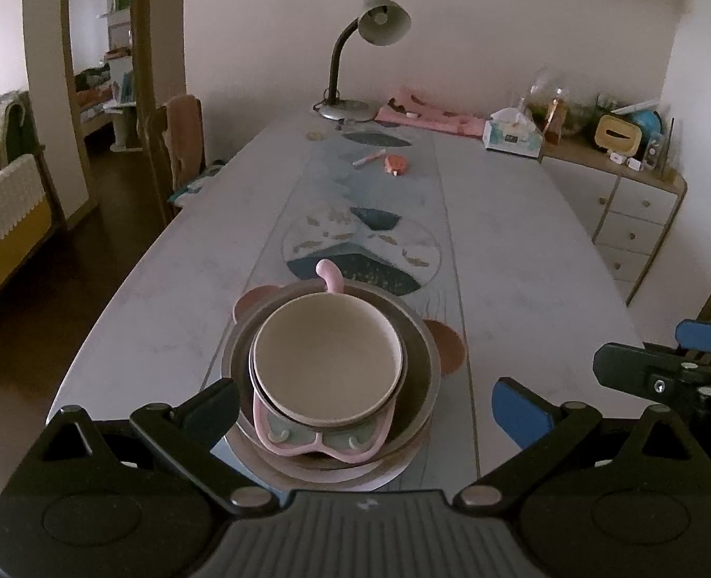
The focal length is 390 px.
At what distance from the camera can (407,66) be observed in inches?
48.40

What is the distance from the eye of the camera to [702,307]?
90.4 centimetres

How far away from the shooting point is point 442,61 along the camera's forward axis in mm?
1200

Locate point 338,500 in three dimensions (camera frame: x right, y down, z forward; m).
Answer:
(-0.003, 0.036, 0.059)

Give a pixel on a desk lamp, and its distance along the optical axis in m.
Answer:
(386, 24), 0.897 m

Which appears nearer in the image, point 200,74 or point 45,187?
point 200,74

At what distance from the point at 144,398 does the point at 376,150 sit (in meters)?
0.791

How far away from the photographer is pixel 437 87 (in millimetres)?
1264

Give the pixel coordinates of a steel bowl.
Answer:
[416,357]

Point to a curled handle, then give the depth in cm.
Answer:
[331,276], 36.0 cm

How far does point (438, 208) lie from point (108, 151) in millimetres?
3446

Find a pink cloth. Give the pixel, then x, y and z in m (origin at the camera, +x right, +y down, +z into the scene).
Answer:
[434,116], at (0.268, -0.593, 1.236)

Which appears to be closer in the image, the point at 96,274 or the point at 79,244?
the point at 96,274

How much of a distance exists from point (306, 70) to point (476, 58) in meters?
0.613

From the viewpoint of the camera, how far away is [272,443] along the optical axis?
0.884 feet

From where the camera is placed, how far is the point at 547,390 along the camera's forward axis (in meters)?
0.422

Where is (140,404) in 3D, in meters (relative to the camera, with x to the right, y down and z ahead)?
(-0.237, 0.127, 0.373)

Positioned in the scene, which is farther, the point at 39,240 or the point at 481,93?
the point at 39,240

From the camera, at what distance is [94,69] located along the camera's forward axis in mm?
2906

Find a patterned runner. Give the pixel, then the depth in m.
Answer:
[371,231], 0.656 m

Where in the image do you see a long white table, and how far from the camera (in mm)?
[528, 273], 597 mm

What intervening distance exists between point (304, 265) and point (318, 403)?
0.326 metres

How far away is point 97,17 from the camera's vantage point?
89.20 inches
